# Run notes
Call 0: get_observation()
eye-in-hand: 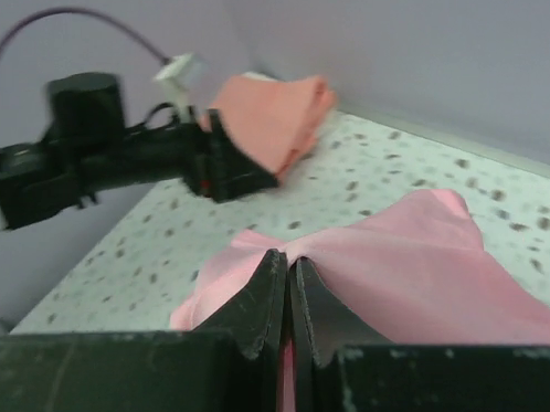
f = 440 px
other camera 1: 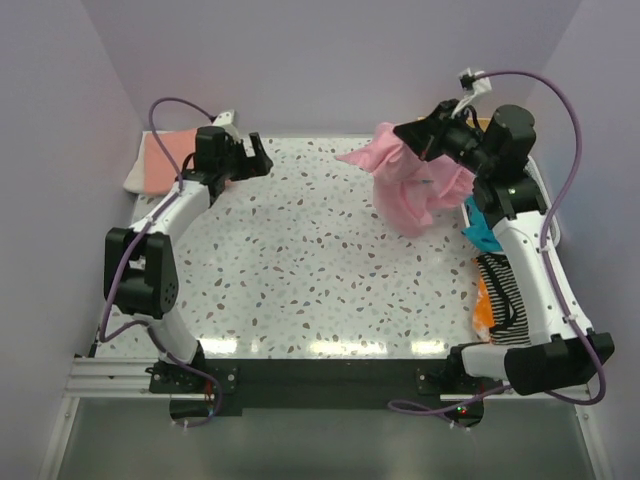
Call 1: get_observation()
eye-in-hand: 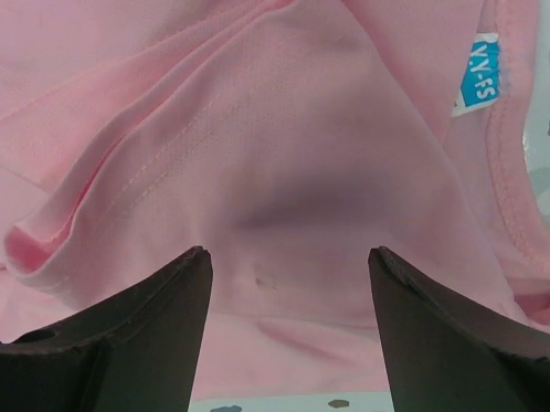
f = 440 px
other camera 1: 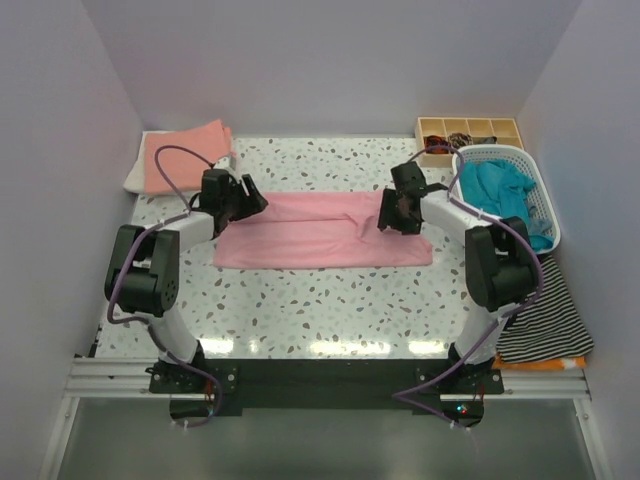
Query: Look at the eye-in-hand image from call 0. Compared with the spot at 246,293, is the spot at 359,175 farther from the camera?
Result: Yep
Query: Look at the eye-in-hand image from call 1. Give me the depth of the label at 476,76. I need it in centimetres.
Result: 14.2
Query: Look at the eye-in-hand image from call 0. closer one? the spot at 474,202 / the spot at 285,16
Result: spot at 474,202
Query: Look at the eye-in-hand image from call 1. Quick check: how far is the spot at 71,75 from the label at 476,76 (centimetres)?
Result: 14.5
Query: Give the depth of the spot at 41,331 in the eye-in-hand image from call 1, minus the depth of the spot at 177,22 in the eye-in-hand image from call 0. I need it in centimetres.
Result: -76.4
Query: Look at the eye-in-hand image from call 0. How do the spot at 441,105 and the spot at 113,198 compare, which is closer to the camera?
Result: spot at 441,105
